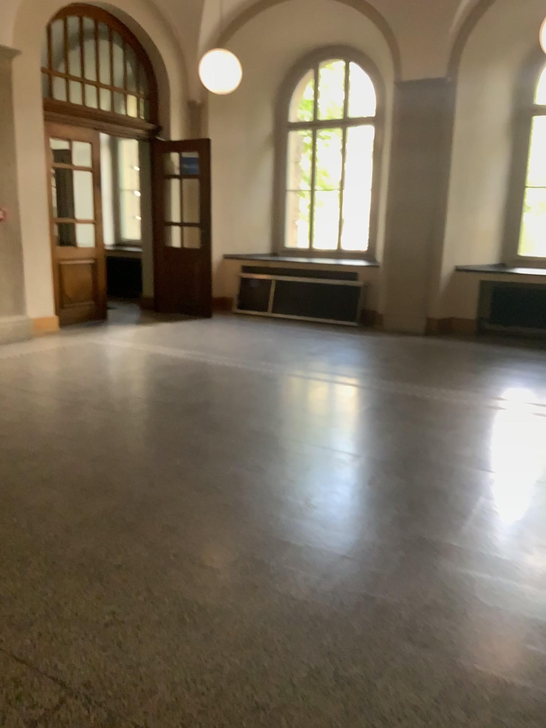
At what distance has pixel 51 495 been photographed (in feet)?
10.8

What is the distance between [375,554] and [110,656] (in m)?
1.23

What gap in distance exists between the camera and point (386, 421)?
462cm

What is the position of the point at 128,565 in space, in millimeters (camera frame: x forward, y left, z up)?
(2619, 616, -899)

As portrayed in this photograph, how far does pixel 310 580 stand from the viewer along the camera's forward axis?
101 inches

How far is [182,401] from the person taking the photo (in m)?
4.86

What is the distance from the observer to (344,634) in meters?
2.23

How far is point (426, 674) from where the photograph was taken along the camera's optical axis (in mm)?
2041

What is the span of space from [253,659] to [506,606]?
3.43 ft

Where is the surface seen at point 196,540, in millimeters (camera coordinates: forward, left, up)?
(2846, 352, -858)

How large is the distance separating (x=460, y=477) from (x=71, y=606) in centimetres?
228

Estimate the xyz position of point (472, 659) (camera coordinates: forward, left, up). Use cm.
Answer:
(211, -69, -105)

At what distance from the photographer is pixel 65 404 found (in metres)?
4.78

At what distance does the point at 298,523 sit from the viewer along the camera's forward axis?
3.04 m

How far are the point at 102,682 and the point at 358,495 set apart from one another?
1.75 m

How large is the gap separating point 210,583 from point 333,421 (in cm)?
220

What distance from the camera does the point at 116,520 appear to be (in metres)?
3.01
